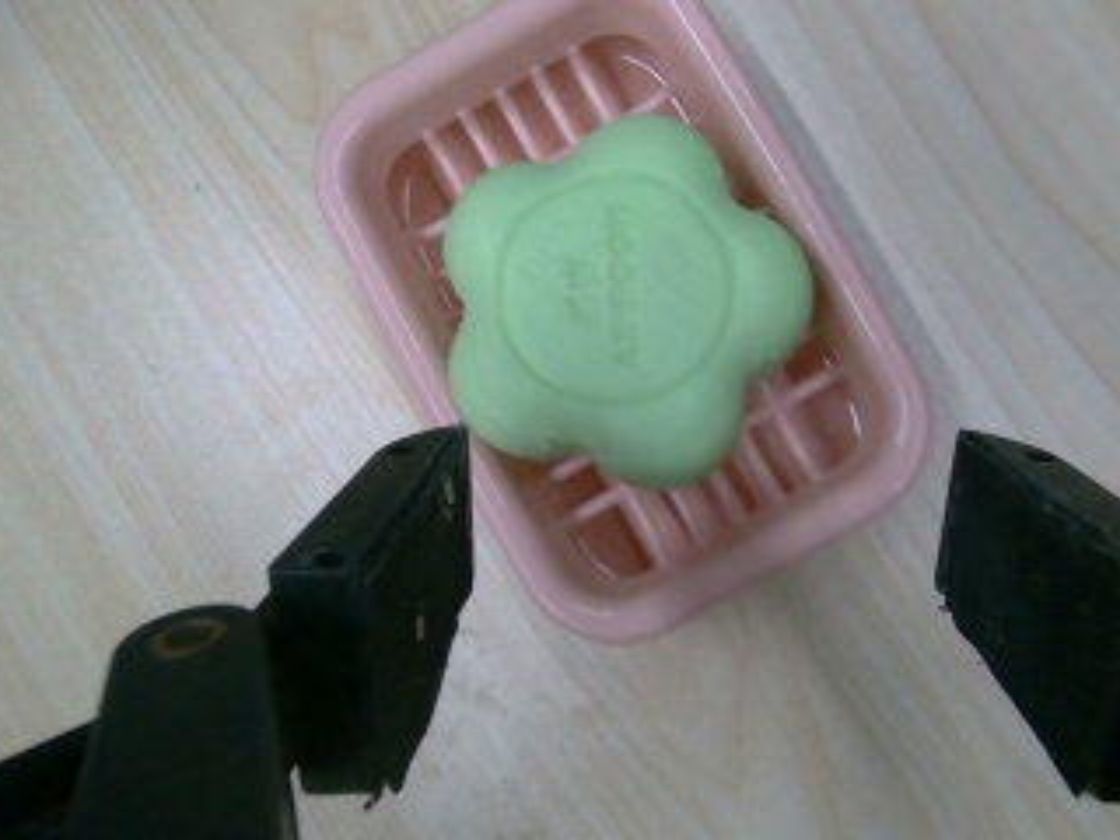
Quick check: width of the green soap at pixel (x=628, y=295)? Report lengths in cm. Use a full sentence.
To grasp the green soap at pixel (x=628, y=295), the gripper must open about 6 cm.
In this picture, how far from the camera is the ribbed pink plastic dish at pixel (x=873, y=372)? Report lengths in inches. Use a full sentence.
Looking through the camera, the ribbed pink plastic dish at pixel (x=873, y=372) is about 5 in away.
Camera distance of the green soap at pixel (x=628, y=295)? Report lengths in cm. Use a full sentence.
From the viewpoint of this photo, the green soap at pixel (x=628, y=295) is 13 cm away.
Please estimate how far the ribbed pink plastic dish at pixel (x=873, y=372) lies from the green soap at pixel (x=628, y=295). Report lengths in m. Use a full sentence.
As the crow flies, the ribbed pink plastic dish at pixel (x=873, y=372) to the green soap at pixel (x=628, y=295) is 0.05 m.
